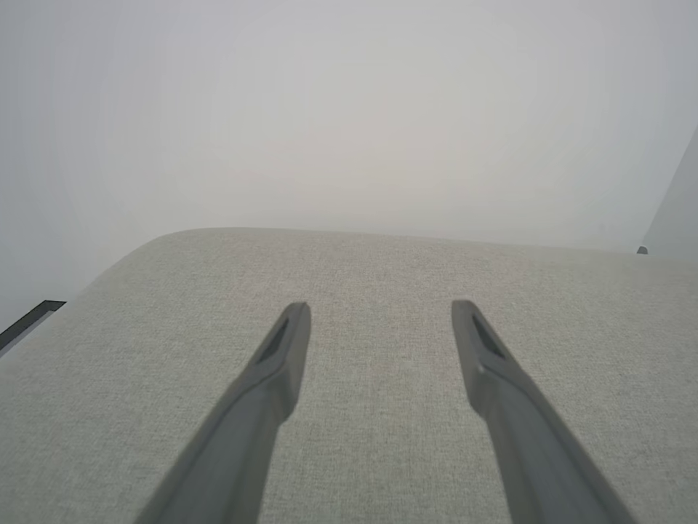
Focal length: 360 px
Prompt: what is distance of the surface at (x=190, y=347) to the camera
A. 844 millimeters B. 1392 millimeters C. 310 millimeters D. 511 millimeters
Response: C

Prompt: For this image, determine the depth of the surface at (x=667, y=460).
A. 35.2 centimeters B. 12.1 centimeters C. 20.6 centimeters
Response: C

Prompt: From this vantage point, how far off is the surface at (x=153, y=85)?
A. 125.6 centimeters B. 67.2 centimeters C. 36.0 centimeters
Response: B

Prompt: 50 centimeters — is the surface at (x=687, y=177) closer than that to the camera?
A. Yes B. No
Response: B

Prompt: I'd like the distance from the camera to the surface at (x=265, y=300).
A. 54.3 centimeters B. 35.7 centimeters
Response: B

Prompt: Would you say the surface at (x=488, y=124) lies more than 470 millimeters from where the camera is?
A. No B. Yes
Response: B

